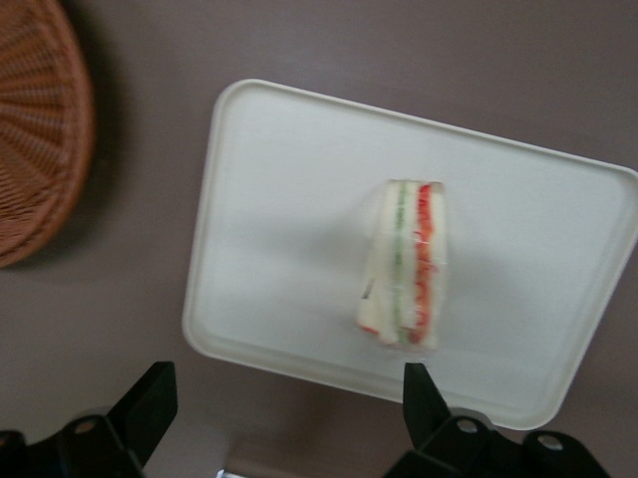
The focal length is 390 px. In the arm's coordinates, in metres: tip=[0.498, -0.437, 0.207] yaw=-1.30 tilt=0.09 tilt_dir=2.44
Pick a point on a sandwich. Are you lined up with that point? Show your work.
Sandwich: at (404, 263)
Where the gripper would land: (323, 253)
Offset right in the picture ≈ 0.067 m
Offset up in the picture ≈ 0.006 m (measured in the arm's xy plane; from this camera angle, the point appears below the landing spot)
Picture right, in the arm's axes = (cos(yaw), sin(yaw)) = (cos(-1.30), sin(-1.30)) = (0.267, -0.964)
Picture up, in the arm's axes = (-sin(yaw), cos(yaw)) = (0.964, 0.267)
Move = offset right · picture right + offset up · picture up = 0.067 · (0.267, -0.964) + 0.006 · (0.964, 0.267) = (0.024, -0.063) m
New position = tip + move = (0.498, -0.437) + (0.024, -0.063) = (0.522, -0.500) m
Distance to move = √(0.024² + (-0.063)²) = 0.067 m
Lined up (within 0.02 m)? 0.067 ≥ 0.02, so no
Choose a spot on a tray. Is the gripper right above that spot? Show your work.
Tray: at (280, 199)
Where the gripper would land: (323, 253)
Offset right in the picture ≈ -0.038 m
Offset up in the picture ≈ 0.051 m
Picture right, in the arm's axes = (cos(yaw), sin(yaw)) = (cos(-1.30), sin(-1.30)) = (0.267, -0.964)
Picture up, in the arm's axes = (-sin(yaw), cos(yaw)) = (0.964, 0.267)
Move = offset right · picture right + offset up · picture up = -0.038 · (0.267, -0.964) + 0.051 · (0.964, 0.267) = (0.039, 0.050) m
New position = tip + move = (0.498, -0.437) + (0.039, 0.050) = (0.537, -0.387) m
Distance to move = √(0.039² + 0.050²) = 0.063 m
Lined up (within 0.02 m)? 0.063 ≥ 0.02, so no
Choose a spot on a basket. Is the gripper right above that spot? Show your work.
Basket: at (40, 130)
Where the gripper would land: (323, 253)
Offset right in the picture ≈ -0.248 m
Offset up in the picture ≈ 0.115 m
Picture right, in the arm's axes = (cos(yaw), sin(yaw)) = (cos(-1.30), sin(-1.30)) = (0.267, -0.964)
Picture up, in the arm's axes = (-sin(yaw), cos(yaw)) = (0.964, 0.267)
Move = offset right · picture right + offset up · picture up = -0.248 · (0.267, -0.964) + 0.115 · (0.964, 0.267) = (0.045, 0.270) m
New position = tip + move = (0.498, -0.437) + (0.045, 0.270) = (0.543, -0.167) m
Distance to move = √(0.045² + 0.270²) = 0.274 m
Lined up (within 0.02 m)? 0.274 ≥ 0.02, so no
